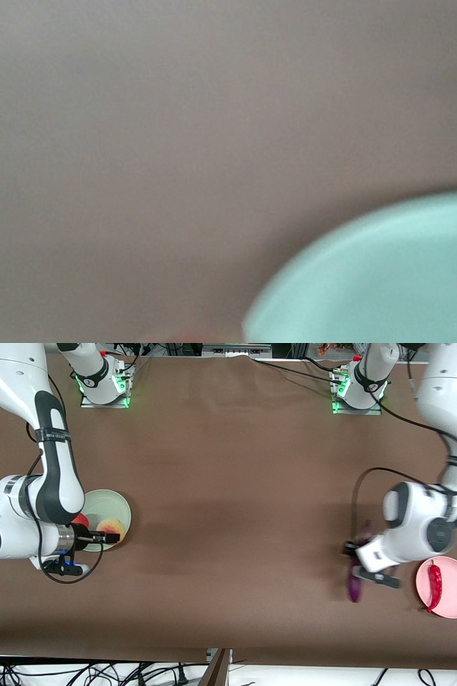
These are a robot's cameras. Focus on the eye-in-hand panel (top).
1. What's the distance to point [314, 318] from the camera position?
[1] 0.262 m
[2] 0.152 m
[1]
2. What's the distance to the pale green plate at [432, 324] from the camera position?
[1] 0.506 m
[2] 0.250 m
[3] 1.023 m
[2]
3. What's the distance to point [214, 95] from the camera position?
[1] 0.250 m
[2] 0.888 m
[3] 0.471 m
[1]
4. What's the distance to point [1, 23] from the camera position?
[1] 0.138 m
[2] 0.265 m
[2]
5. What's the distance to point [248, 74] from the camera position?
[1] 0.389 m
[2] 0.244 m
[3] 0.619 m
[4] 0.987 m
[2]
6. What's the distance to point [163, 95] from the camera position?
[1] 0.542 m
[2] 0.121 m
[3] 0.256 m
[3]
